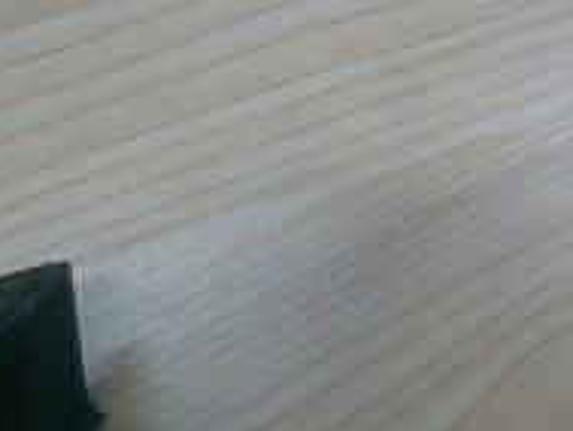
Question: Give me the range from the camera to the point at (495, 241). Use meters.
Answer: 0.105 m

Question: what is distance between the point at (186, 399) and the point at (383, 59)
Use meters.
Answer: 0.071 m

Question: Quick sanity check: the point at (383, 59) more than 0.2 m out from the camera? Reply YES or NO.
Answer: NO

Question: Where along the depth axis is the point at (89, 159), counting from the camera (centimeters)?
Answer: 11.9 cm

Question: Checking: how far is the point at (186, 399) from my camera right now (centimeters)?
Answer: 9.7 cm

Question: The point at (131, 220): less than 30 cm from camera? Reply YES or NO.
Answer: YES

